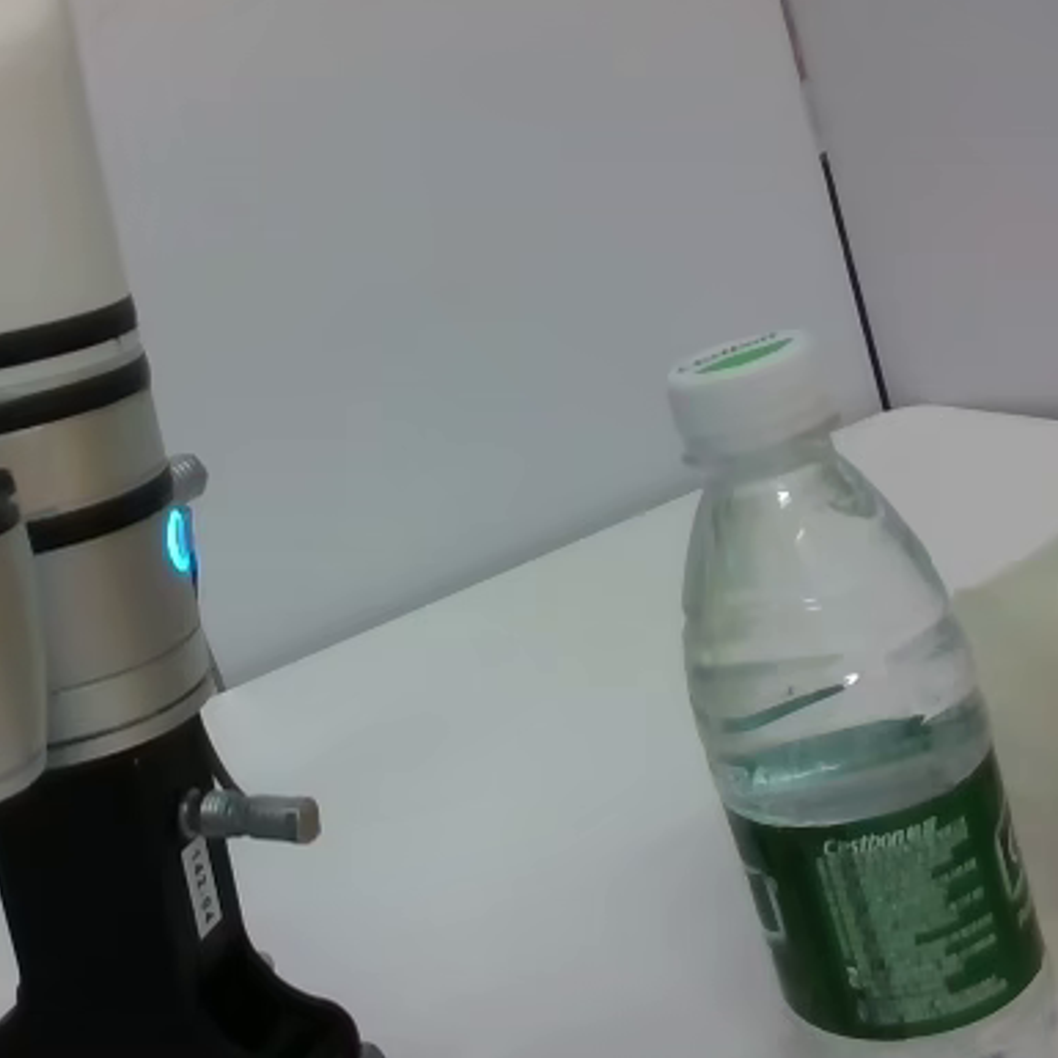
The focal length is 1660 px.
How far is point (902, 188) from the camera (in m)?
0.841
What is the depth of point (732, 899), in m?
0.489
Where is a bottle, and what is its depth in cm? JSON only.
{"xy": [831, 671], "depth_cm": 33.7}
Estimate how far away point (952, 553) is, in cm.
68.9
